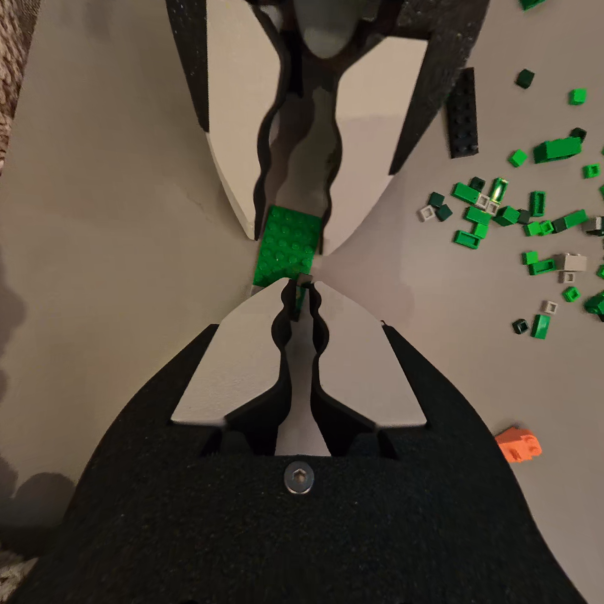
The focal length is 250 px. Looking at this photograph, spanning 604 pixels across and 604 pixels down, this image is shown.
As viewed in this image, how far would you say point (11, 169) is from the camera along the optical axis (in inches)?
5.51

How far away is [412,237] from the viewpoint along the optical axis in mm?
164

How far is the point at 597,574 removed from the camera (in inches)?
7.63

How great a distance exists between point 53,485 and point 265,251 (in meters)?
0.19

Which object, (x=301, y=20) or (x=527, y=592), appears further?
(x=301, y=20)

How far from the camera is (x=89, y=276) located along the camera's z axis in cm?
14.7

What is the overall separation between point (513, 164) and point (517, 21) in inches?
3.48

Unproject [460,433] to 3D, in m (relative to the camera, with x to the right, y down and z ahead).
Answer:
(0.038, 0.032, 0.061)

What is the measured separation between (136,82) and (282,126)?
8.5cm

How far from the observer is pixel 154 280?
151mm

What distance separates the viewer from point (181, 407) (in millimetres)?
66

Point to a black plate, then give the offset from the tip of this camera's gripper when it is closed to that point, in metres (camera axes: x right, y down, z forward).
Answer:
(462, 117), offset (0.098, -0.103, 0.012)

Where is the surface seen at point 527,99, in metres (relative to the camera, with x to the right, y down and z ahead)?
(0.146, -0.132, 0.165)

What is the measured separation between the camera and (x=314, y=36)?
97mm

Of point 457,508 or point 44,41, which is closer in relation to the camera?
point 457,508

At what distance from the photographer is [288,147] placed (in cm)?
15.3

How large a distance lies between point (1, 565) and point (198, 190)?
0.24m

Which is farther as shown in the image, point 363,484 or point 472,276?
point 472,276
